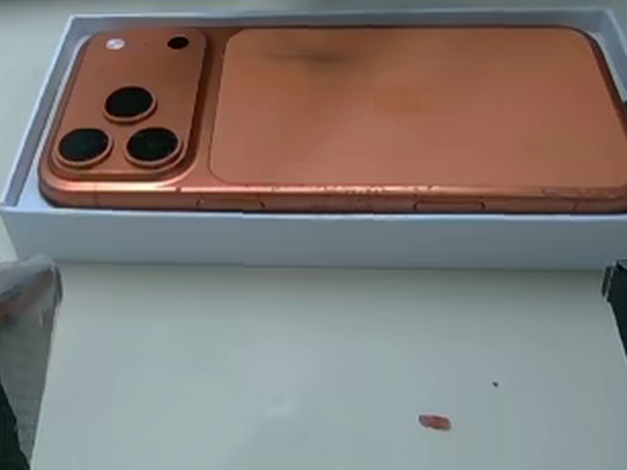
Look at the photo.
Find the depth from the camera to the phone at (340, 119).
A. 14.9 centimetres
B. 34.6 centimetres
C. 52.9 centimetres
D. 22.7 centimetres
D
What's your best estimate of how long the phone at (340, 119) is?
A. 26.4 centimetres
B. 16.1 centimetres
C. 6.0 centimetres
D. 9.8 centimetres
B
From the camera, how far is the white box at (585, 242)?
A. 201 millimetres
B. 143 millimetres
A
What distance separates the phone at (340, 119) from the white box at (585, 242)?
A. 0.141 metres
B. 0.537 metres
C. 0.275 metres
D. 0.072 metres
D
